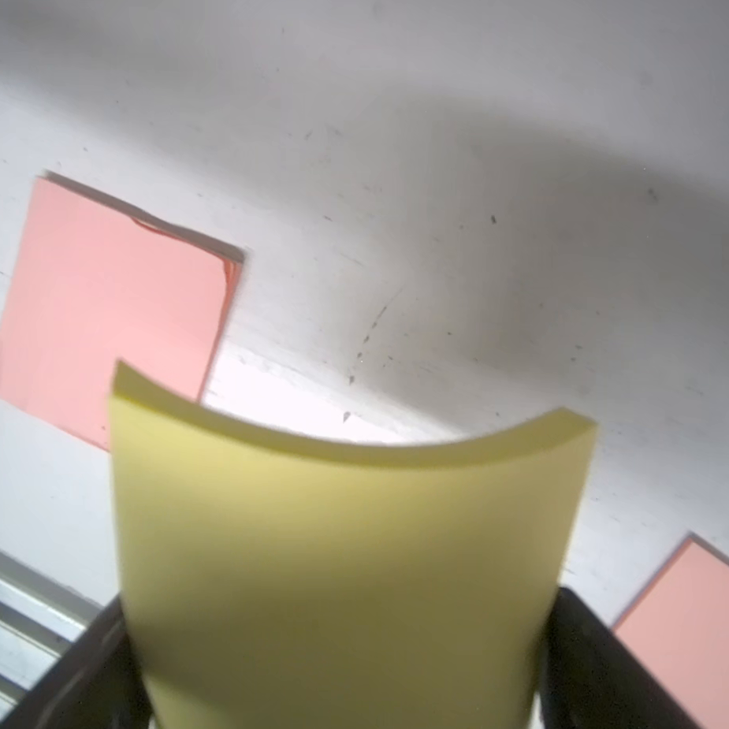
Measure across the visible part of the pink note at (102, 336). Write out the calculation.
Physical size ≈ 7.9 cm
Edge pixels: (72, 433), (142, 212)
Size in the image = √((142 − 72)² + (433 − 212)²) = 232 px
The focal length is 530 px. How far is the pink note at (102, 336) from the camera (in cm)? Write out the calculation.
Depth = focal length × physical size ÷ size in the image = 530 × 7.9 ÷ 232 = 18.0 cm
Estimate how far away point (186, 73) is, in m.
0.166
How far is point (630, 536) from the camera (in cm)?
16.5
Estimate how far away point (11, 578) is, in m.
0.205
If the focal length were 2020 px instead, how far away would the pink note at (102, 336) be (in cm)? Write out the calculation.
Depth = focal length × physical size ÷ size in the image = 2020 × 7.9 ÷ 232 = 68.8 cm
